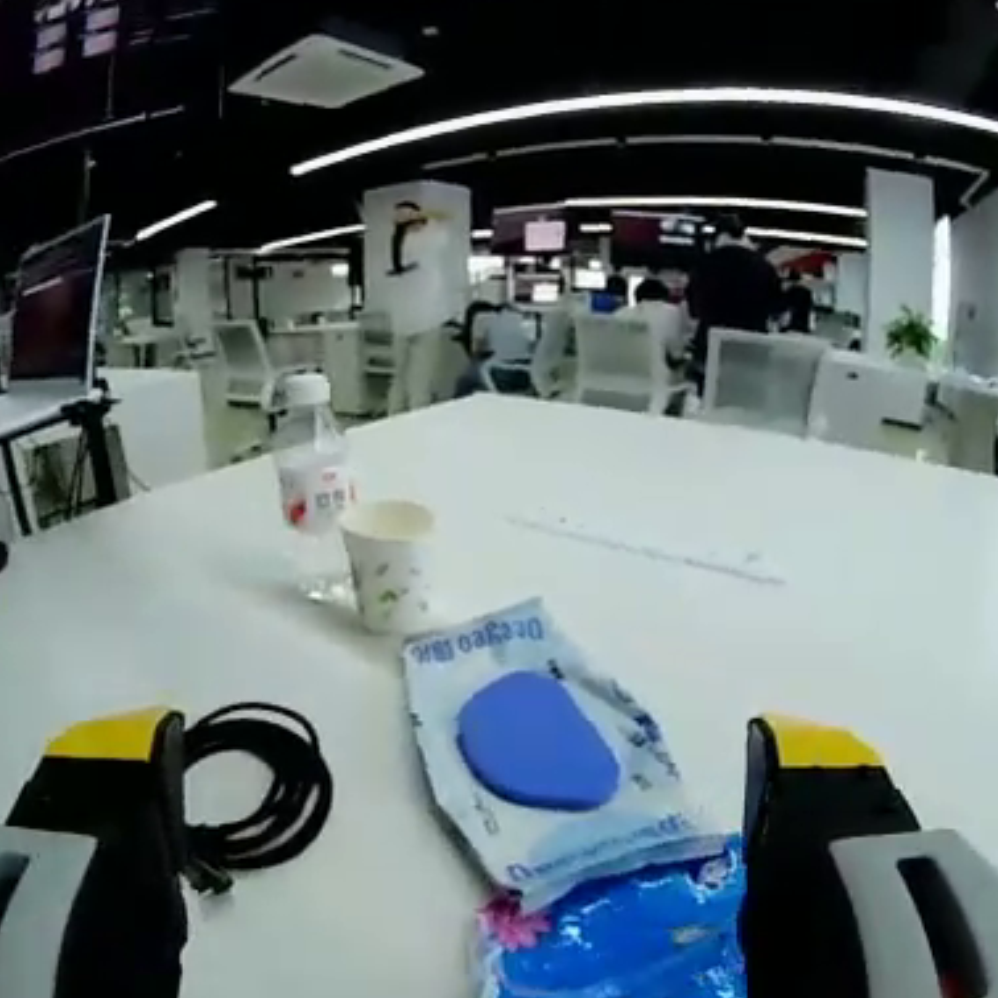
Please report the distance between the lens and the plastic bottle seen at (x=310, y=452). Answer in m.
0.407
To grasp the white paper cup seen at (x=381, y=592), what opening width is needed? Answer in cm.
5.3
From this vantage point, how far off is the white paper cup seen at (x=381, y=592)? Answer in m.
0.381
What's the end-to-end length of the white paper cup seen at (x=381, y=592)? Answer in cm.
10.0
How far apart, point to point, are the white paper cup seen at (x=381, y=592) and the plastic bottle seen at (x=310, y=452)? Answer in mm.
117
